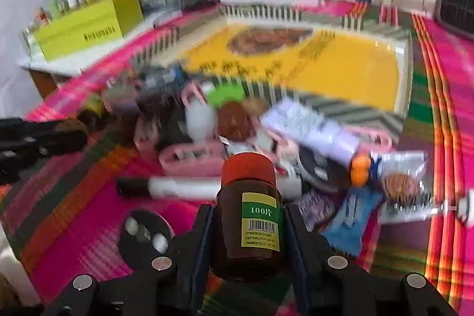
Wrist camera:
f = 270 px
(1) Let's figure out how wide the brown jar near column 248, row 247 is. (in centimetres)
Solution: 2.8
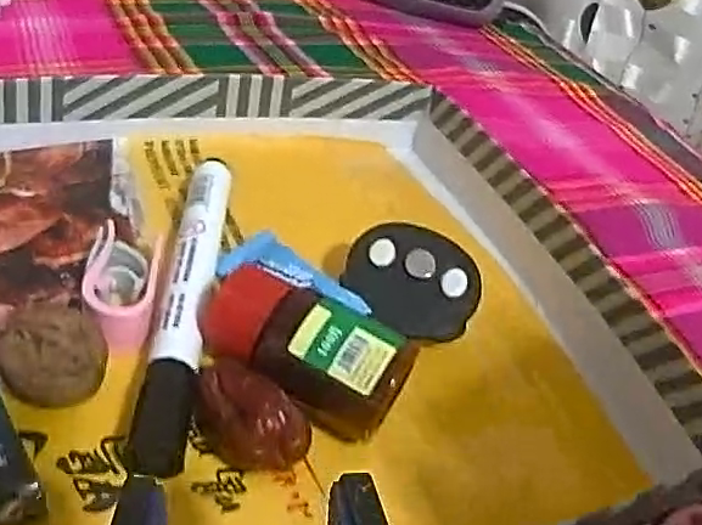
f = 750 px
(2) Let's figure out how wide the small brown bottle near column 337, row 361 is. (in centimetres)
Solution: 2.7
